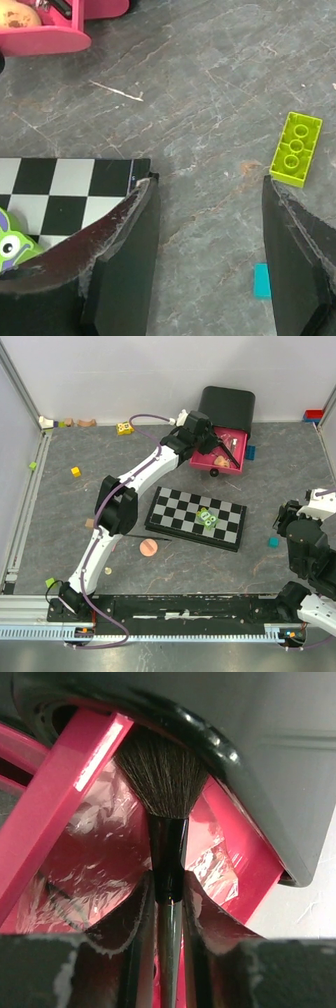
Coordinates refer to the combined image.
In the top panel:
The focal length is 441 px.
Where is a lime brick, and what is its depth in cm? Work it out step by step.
Pixel: (296, 148)
Opposite edges: (278, 143), (313, 154)
Span in the image = sqrt((313 - 278)^2 + (154 - 143)^2) = 37 px
Physical span ≈ 3.3 cm
Distance from the camera = focal length * physical span / span in the image = 441 * 3.3 / 37 = 39.3 cm
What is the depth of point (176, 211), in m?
0.406
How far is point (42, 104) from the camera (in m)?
0.475
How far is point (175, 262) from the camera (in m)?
0.385
